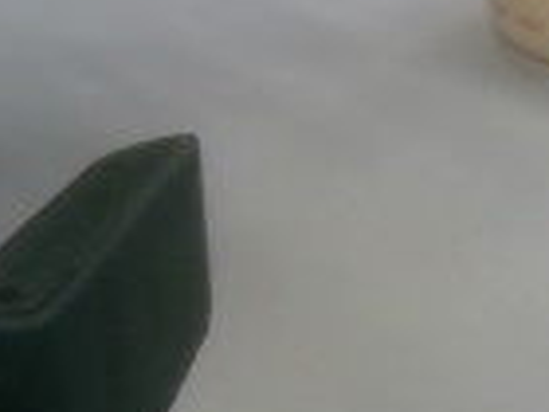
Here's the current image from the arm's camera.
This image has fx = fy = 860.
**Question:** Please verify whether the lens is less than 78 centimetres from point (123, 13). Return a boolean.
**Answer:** True

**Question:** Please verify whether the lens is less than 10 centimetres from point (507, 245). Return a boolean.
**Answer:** False

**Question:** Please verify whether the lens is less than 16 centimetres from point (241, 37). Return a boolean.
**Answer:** False

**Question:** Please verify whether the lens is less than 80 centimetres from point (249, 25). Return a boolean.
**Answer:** True

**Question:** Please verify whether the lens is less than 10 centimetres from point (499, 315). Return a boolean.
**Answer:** False

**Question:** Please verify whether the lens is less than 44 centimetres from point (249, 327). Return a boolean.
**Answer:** True

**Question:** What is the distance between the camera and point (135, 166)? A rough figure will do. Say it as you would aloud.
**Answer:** Nine centimetres

